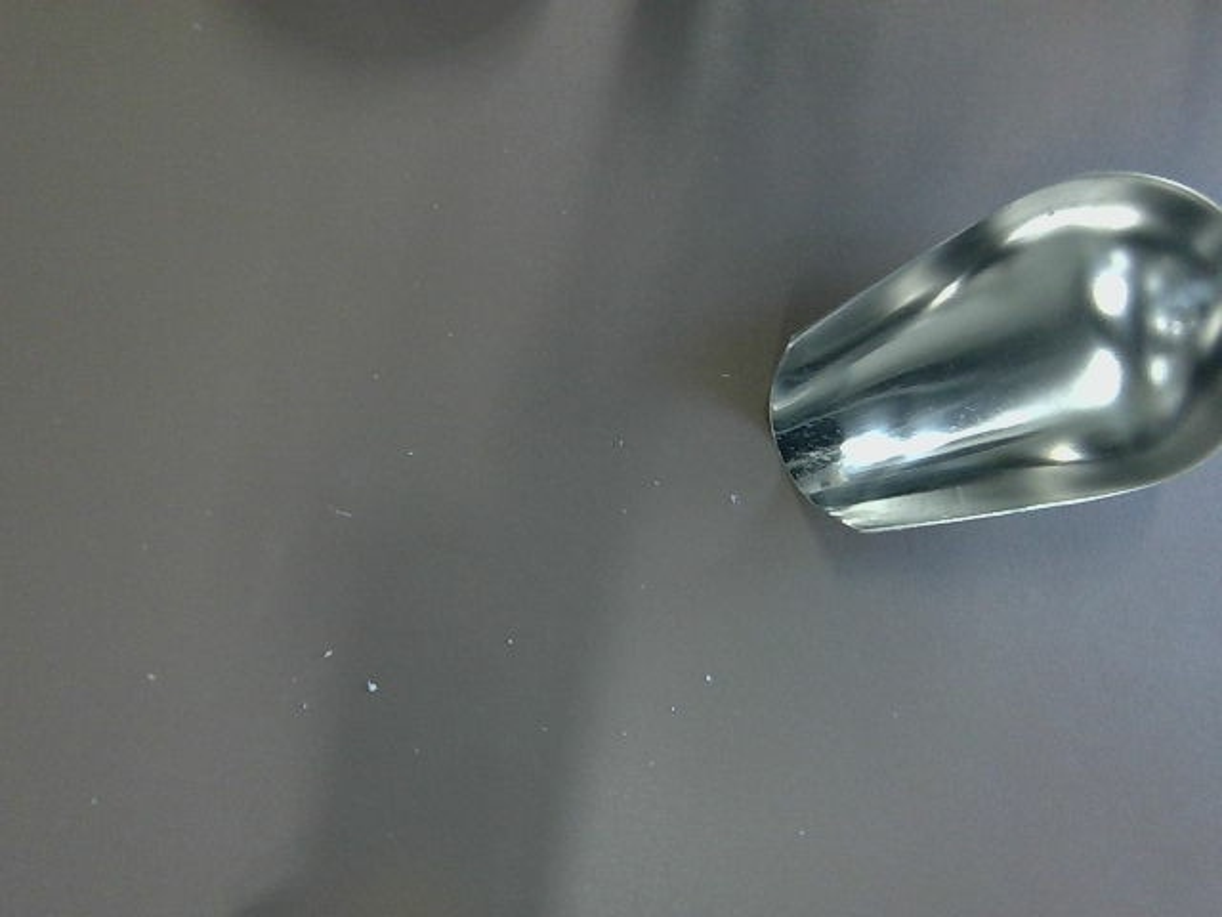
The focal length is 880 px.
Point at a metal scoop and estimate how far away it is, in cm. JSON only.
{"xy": [1033, 367], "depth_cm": 28.0}
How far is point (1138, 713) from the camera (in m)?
0.299
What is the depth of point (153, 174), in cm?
31.9
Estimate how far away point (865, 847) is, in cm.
30.0
